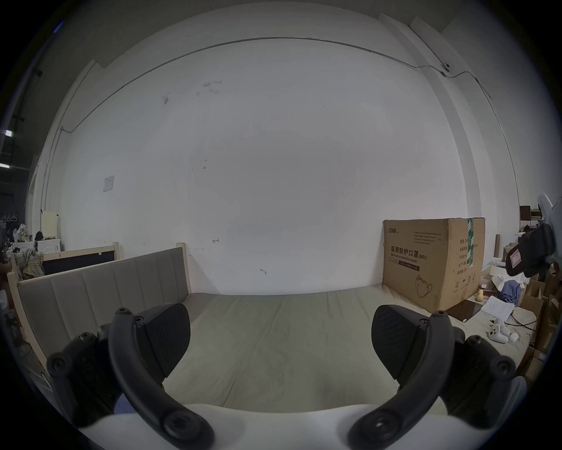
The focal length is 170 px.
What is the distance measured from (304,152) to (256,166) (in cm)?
35.5

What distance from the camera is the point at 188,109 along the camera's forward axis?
1113mm

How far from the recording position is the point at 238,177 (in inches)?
44.07

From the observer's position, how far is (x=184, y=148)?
1.12m

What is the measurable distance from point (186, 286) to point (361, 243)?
1.32m

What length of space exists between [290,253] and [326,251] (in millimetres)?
252

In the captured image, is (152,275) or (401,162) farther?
(401,162)

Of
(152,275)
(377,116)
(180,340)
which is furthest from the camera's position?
(377,116)

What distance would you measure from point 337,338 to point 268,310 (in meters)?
0.44

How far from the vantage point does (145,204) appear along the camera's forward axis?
111.2 cm

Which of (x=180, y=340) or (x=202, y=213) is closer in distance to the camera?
(x=180, y=340)

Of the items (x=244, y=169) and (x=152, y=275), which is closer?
(x=152, y=275)

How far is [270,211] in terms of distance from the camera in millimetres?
1122

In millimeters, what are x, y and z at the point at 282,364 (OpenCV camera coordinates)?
(5, 479, 447)

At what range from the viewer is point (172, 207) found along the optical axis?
111.6cm

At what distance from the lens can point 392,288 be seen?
971 millimetres

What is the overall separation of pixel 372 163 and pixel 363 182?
0.20 meters

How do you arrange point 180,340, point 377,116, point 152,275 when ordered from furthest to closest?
point 377,116 > point 152,275 > point 180,340

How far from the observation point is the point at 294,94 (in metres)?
1.11

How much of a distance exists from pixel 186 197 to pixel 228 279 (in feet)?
2.28

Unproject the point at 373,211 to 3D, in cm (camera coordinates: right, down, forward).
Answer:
(68.5, -10.5, 112.2)

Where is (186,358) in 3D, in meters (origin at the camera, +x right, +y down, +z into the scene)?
(-0.349, 0.492, 0.419)

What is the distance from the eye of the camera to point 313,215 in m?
1.12
